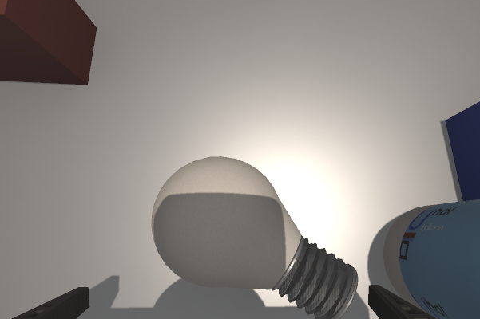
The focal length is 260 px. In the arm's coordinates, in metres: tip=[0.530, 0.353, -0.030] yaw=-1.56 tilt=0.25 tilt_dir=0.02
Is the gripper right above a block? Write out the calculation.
Block: at (45, 39)
Going straight down, the gripper lands at: (235, 279)
Error right in the image ≈ -0.084 m
Error up in the image ≈ 0.110 m
Image right, in the arm's axes = (cos(yaw), sin(yaw)) = (cos(-1.56), sin(-1.56)) = (0.011, -1.000)
Image up, in the arm's axes = (-sin(yaw), cos(yaw)) = (1.000, 0.011)
Move = error right · image right + error up · image up = -0.084 · (0.011, -1.000) + 0.110 · (1.000, 0.011) = (0.109, 0.085) m
New position = tip + move = (0.530, 0.353) + (0.109, 0.085) = (0.639, 0.438) m
Length of the move = √(0.109² + 0.085²) = 0.138 m
Lined up (within 0.02 m)? 0.138 ≥ 0.02, so no
